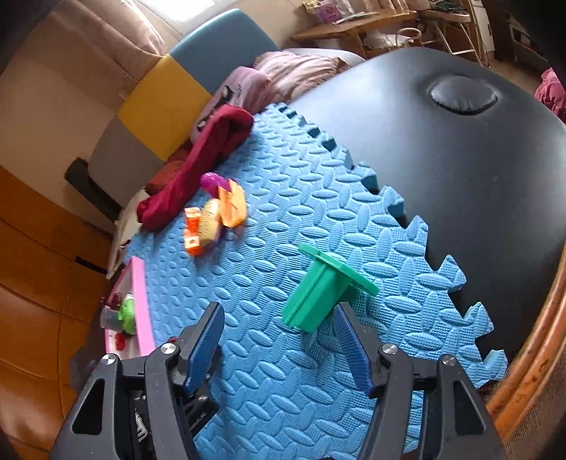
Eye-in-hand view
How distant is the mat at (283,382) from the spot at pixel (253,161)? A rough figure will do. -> 31 cm
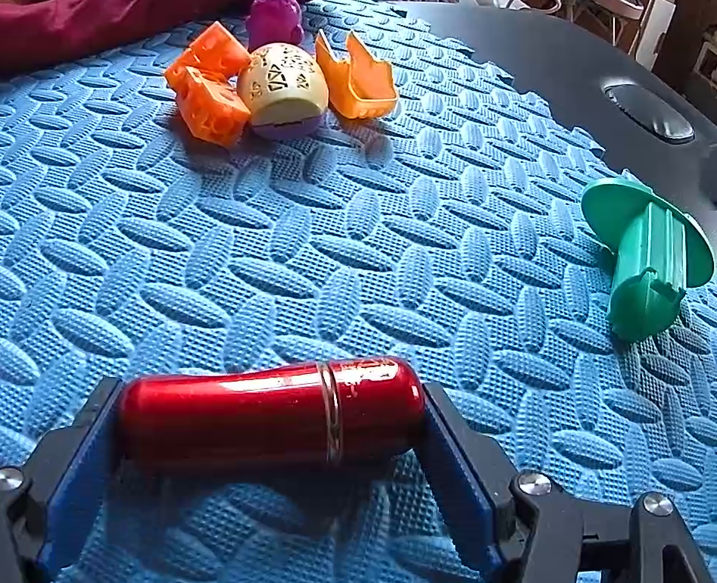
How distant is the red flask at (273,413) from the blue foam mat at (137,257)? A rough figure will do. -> 8 cm
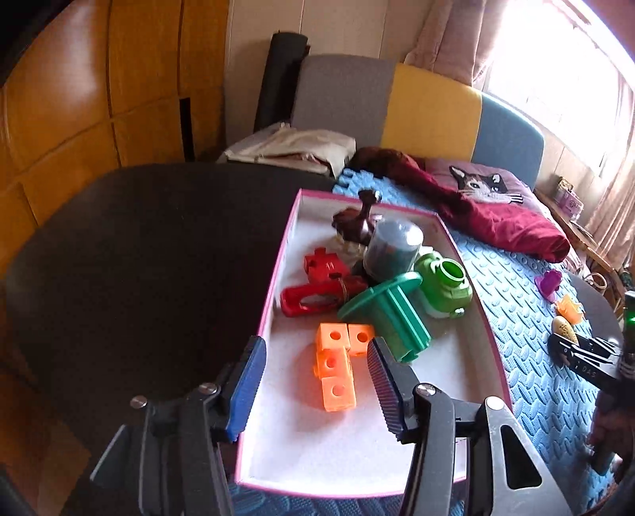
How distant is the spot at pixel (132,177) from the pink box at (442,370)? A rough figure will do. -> 70 cm
